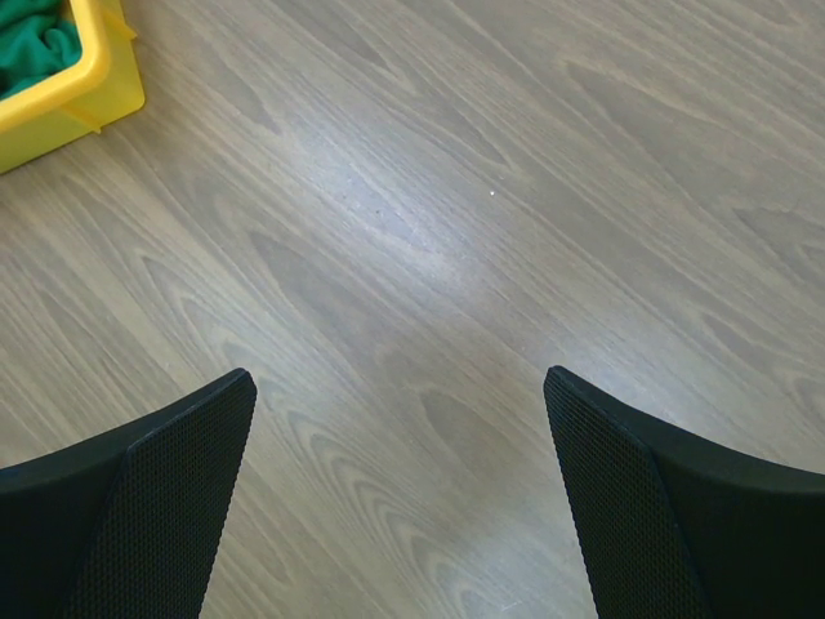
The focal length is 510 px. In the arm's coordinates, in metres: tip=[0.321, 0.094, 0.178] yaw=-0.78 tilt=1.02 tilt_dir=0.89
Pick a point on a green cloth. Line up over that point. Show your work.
Green cloth: at (39, 41)
Where the gripper would land: (451, 381)
Gap right in the image ≈ -0.277 m
Gap up in the image ≈ 0.235 m
Image right, in the arm's axes = (cos(yaw), sin(yaw)) = (cos(-0.78), sin(-0.78)) = (0.711, -0.703)
Image up, in the arm's axes = (-sin(yaw), cos(yaw)) = (0.703, 0.711)
Move = gap right * image right + gap up * image up = -0.277 * (0.711, -0.703) + 0.235 * (0.703, 0.711) = (-0.032, 0.362) m
Goal = tip + move = (0.321, 0.094) + (-0.032, 0.362) = (0.289, 0.456) m
Length of the move = sqrt((-0.032)^2 + 0.362^2) = 0.363 m
Lined up to begin with (within 0.02 m)? 0.363 >= 0.02, so no
